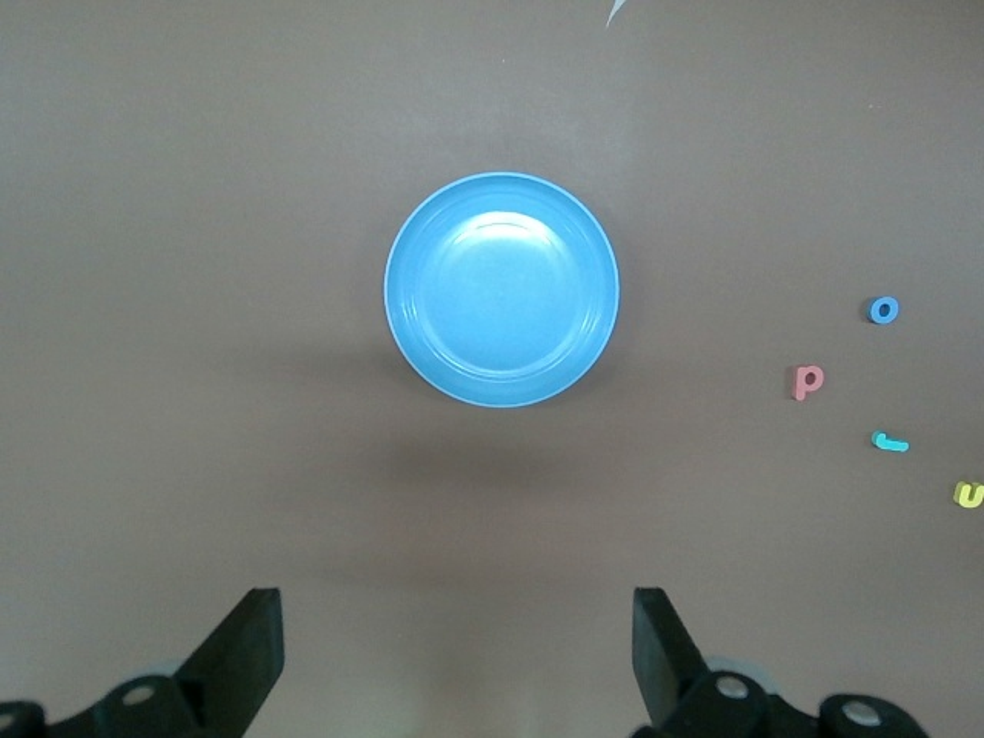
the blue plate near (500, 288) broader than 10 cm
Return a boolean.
true
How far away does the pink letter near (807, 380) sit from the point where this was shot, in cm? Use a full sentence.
The distance between the lens and the pink letter near (807, 380) is 54.8 cm.
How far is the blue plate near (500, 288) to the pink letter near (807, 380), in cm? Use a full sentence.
The estimated distance from the pink letter near (807, 380) to the blue plate near (500, 288) is 29.7 cm.
